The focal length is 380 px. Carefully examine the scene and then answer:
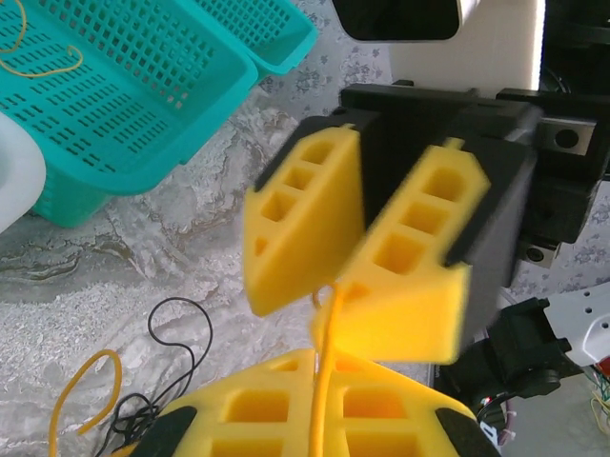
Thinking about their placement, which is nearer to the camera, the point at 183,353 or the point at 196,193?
the point at 183,353

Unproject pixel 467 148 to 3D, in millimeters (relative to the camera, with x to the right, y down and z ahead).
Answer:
(43, -22, 100)

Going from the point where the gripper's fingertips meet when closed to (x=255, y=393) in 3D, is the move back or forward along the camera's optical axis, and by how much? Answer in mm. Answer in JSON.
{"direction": "back", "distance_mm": 22}

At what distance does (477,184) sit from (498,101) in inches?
1.60

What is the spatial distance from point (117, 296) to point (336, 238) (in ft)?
0.720

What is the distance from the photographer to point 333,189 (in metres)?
0.118

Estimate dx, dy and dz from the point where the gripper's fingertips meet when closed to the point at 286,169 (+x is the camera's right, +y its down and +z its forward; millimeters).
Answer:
(-9, -54, 29)

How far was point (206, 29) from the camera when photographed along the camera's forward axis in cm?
37.3

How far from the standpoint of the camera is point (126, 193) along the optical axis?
0.690ft

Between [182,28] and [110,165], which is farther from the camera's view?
[182,28]

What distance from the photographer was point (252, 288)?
103mm

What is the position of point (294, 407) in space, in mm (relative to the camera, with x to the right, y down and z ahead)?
(-3, 30, 63)

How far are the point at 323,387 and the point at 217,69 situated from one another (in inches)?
15.33

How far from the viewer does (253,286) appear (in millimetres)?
102

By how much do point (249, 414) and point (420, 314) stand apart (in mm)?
43

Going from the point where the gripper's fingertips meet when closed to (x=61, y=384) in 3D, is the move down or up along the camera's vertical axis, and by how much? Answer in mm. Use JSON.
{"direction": "down", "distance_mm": 61}

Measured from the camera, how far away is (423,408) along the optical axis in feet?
0.205

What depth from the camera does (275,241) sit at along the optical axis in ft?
0.351

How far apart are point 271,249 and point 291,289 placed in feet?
0.057

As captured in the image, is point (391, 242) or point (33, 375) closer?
point (391, 242)

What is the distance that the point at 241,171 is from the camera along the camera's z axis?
0.451 m

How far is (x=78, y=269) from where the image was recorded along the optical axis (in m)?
0.272

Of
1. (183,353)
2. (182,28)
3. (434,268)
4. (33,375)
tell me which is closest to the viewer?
(434,268)

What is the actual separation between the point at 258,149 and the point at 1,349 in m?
0.351

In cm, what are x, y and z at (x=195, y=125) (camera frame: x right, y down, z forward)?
(-8.5, -7.7, 27.7)

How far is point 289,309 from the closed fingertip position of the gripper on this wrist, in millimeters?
287

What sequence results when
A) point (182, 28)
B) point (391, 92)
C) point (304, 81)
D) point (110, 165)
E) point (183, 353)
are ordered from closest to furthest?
1. point (391, 92)
2. point (183, 353)
3. point (110, 165)
4. point (182, 28)
5. point (304, 81)
